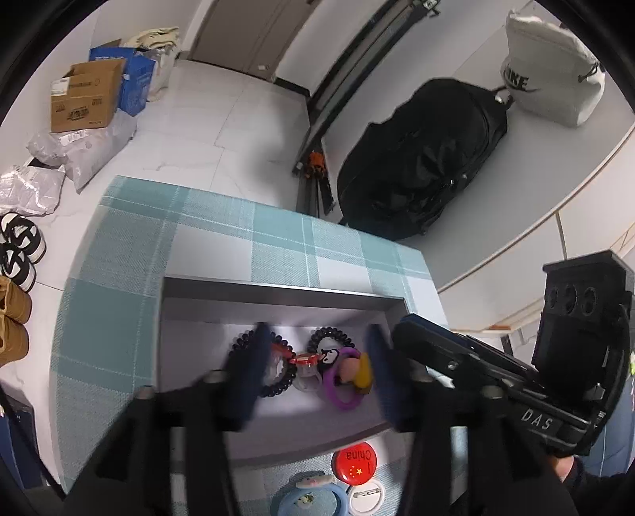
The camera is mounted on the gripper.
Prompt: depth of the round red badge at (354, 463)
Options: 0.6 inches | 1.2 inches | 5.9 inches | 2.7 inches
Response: 5.9 inches

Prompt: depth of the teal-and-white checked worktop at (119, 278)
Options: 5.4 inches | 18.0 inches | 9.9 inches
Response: 5.4 inches

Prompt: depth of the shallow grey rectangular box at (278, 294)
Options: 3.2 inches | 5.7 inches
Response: 5.7 inches

